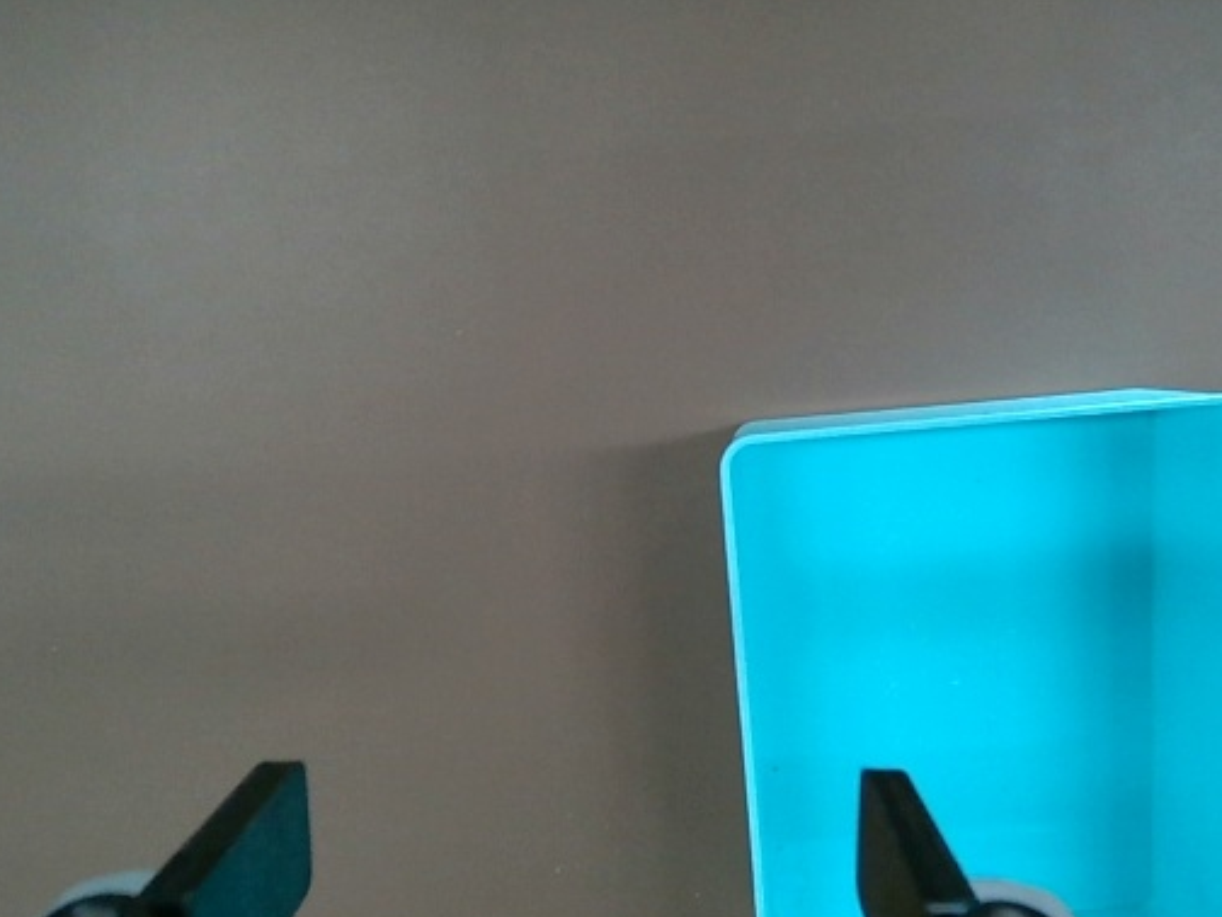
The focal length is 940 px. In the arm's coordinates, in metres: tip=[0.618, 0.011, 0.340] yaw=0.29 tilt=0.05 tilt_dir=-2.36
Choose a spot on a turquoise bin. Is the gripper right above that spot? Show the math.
Turquoise bin: pixel (1017, 602)
Where the gripper would land: (657, 469)
Offset right in the image ≈ 0.193 m
Offset up in the image ≈ -0.073 m
Image right, in the arm's axes = (cos(yaw), sin(yaw)) = (cos(0.29), sin(0.29)) = (0.958, 0.286)
Image up, in the arm's axes = (-sin(yaw), cos(yaw)) = (-0.286, 0.958)
Move = offset right × image right + offset up × image up = 0.193 × (0.958, 0.286) + (-0.073) × (-0.286, 0.958) = (0.206, -0.015) m
Goal = tip + move = (0.618, 0.011) + (0.206, -0.015) = (0.824, -0.004) m
Length of the move = √(0.206² + (-0.015)²) = 0.207 m
Lined up (within 0.02 m)? 0.207 ≥ 0.02, so no
